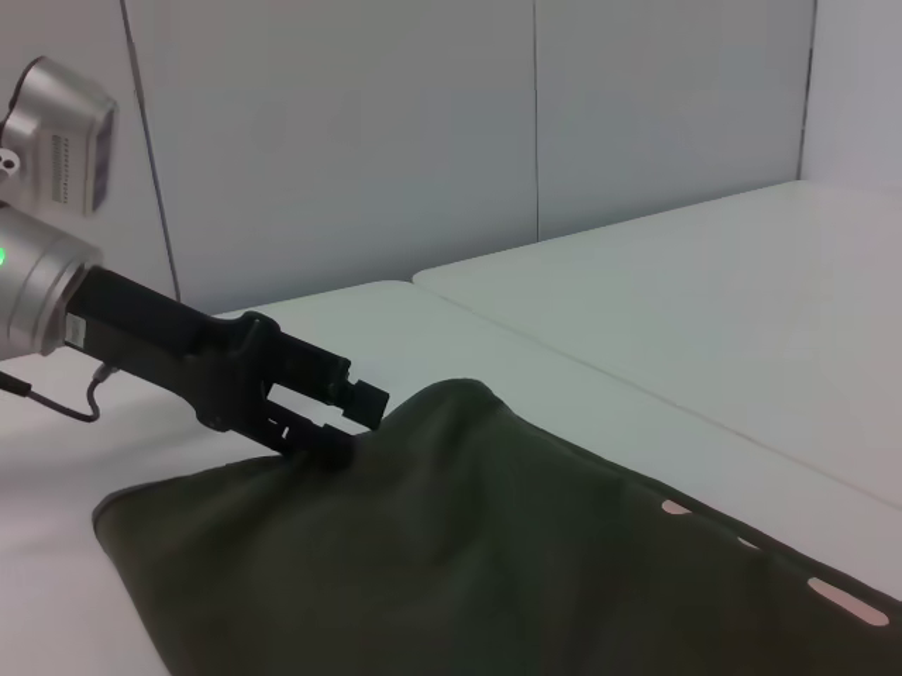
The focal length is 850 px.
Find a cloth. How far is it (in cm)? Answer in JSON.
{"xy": [477, 545], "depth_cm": 40.3}
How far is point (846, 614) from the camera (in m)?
0.345
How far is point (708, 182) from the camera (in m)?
1.061
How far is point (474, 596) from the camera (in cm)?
36.8
